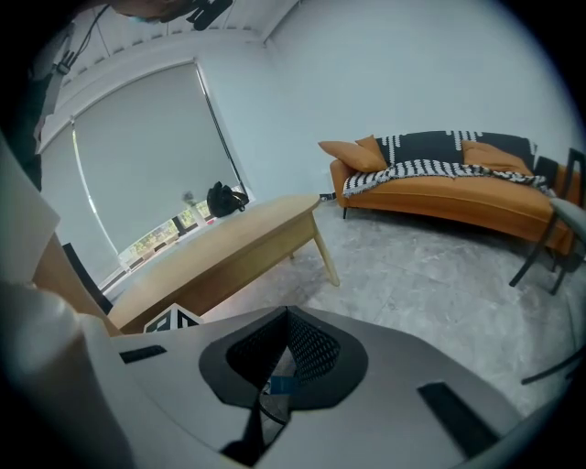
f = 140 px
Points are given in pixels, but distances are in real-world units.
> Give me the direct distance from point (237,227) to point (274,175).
The distance is about 130.7 cm.
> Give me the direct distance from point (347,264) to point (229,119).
The distance is about 175.7 cm.
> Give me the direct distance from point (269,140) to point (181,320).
The distance is about 181.7 cm.
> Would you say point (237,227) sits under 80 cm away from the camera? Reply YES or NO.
YES
